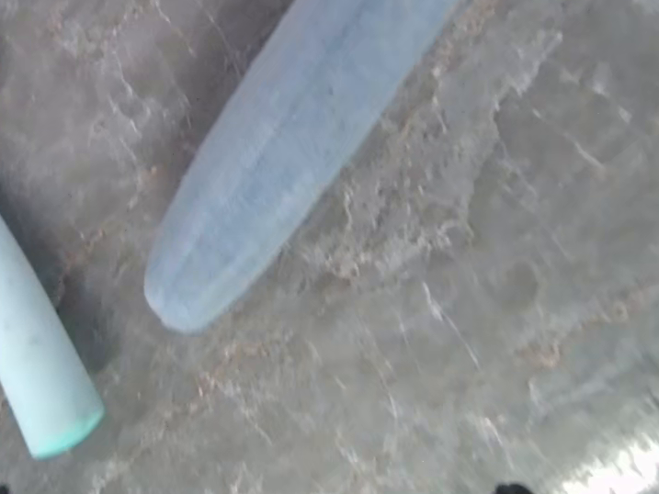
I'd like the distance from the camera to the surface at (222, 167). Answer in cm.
14.8 centimetres
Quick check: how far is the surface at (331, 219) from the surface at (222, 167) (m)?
0.062 metres
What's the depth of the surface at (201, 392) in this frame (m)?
0.217 metres
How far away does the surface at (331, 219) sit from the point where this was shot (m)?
0.204 metres
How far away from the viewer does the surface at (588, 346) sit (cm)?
20.7 centimetres
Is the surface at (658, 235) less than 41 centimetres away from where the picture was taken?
Yep
